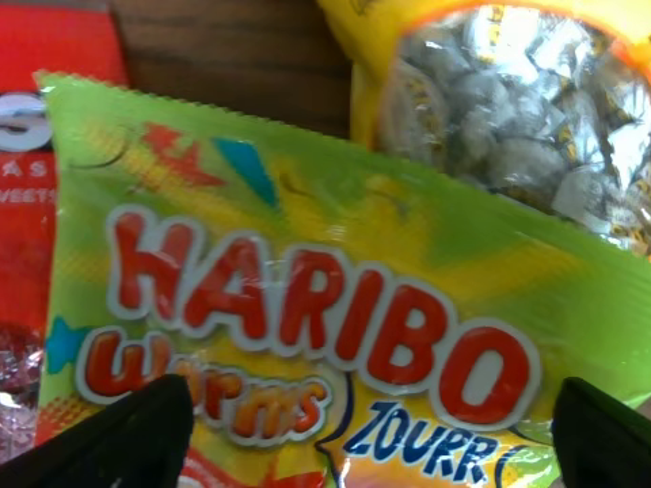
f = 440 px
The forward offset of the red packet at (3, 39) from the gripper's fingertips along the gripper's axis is 4.8 cm.
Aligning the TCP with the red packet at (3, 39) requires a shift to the left.
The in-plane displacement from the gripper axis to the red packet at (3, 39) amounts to 8.9 cm left and 7.0 cm up.
